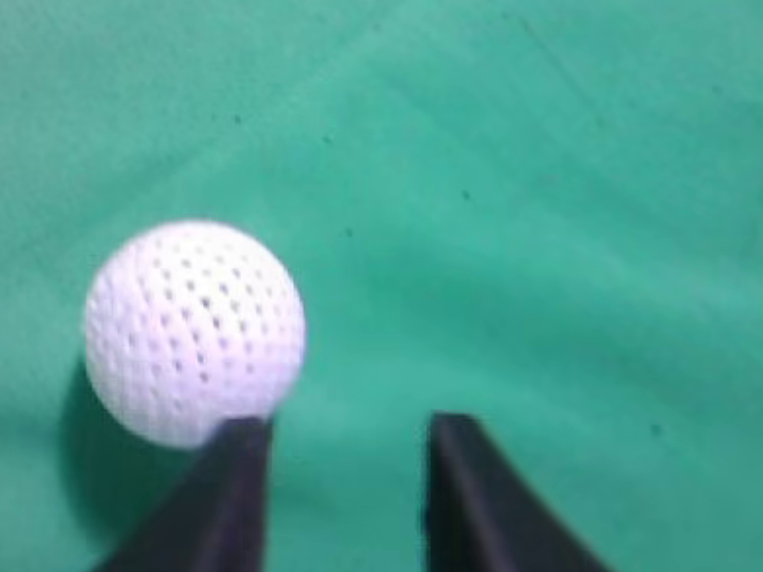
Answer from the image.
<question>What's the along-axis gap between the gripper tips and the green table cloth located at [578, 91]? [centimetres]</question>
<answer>11.2 cm</answer>
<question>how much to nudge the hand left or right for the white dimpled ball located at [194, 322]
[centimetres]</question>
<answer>Left: 2.6 cm</answer>
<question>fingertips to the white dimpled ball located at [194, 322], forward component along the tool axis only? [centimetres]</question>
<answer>4.5 cm</answer>
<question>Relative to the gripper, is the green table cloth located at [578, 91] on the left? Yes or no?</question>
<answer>No</answer>
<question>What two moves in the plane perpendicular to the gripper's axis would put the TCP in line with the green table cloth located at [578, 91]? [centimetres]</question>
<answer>Right: 5.1 cm; up: 2.6 cm</answer>
